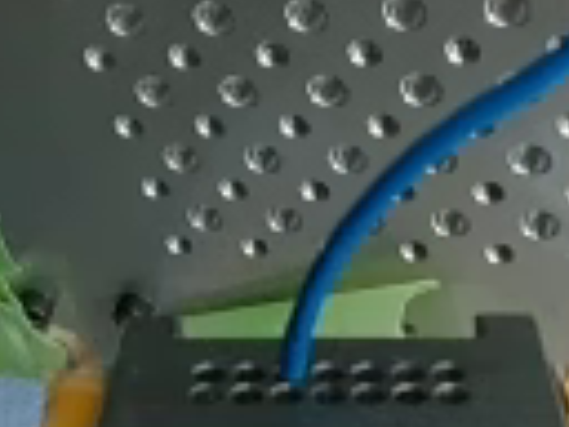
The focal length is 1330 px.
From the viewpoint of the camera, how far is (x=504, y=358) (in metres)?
0.130

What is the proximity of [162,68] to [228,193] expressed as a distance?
41 mm

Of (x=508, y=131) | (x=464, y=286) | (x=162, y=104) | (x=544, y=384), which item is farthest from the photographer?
(x=464, y=286)

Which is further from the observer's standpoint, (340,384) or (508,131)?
(508,131)

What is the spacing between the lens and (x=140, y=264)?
349mm

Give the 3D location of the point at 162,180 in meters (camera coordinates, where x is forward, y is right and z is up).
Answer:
(0.322, -0.029, 0.008)

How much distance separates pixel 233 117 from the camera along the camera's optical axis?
29.8 cm

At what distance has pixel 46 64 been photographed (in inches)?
11.87

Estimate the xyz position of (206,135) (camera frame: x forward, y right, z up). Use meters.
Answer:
(0.306, -0.018, 0.018)

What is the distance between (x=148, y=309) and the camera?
361 millimetres

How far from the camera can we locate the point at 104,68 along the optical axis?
0.978 ft

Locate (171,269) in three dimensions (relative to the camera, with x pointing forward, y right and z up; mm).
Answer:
(347, -29, -14)

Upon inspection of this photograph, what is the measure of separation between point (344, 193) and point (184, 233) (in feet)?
0.157

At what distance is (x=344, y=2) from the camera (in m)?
0.266

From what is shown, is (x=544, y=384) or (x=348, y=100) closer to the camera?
(x=544, y=384)

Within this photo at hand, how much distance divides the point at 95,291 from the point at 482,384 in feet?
0.812

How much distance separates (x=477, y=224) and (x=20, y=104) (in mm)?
110

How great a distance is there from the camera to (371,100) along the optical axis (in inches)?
11.18

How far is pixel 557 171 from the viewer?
0.286m

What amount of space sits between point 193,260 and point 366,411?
0.730ft

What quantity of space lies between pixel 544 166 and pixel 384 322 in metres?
0.068

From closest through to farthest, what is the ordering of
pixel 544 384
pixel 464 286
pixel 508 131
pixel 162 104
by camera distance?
pixel 544 384 < pixel 508 131 < pixel 162 104 < pixel 464 286
